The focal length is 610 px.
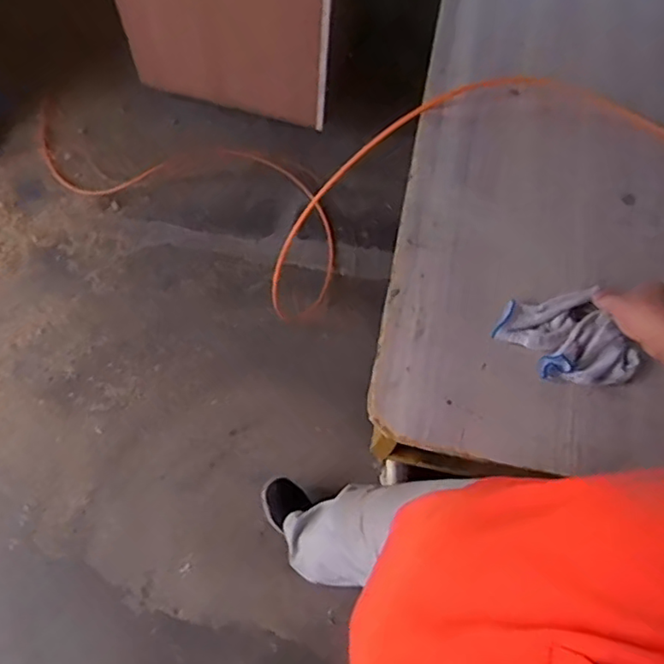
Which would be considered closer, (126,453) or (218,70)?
(126,453)

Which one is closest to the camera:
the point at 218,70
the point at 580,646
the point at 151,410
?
the point at 580,646

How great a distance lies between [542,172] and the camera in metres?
1.12

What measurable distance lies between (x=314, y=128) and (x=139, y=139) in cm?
57.2

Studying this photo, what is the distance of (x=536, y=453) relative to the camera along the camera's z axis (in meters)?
0.87

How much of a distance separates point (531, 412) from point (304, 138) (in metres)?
1.37

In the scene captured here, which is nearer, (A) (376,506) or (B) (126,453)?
(A) (376,506)

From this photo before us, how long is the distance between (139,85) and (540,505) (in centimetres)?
199.7

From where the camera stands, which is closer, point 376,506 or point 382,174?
point 376,506

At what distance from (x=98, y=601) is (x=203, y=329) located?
0.75 metres

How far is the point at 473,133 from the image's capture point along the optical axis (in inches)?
44.49

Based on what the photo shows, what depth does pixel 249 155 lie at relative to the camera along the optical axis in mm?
1923

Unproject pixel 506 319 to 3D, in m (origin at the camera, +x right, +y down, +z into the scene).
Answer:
(0.267, -0.019, 0.938)

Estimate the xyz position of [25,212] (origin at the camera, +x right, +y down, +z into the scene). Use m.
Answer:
(-0.937, -0.365, 1.867)

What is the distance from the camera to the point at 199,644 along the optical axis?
1.45 metres

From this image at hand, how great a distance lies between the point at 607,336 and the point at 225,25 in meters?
1.37

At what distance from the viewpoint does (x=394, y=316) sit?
3.097 feet

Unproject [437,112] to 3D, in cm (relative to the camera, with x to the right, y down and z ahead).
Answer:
(19.3, -40.2, 111.8)

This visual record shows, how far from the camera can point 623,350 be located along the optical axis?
36.24 inches

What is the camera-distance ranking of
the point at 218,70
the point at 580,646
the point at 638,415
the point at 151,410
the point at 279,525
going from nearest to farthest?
the point at 580,646 → the point at 638,415 → the point at 279,525 → the point at 151,410 → the point at 218,70

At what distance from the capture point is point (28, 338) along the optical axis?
5.608ft

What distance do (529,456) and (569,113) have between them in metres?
0.66

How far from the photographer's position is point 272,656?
144.2 centimetres
